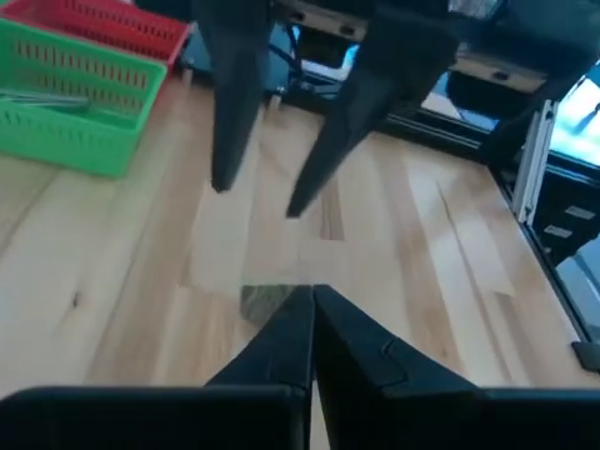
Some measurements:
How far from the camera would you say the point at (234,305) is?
~282 mm.
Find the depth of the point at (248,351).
~68 mm.
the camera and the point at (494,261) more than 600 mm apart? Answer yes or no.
No.
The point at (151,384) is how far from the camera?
~227 mm.
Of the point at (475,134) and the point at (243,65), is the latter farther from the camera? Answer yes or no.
No.
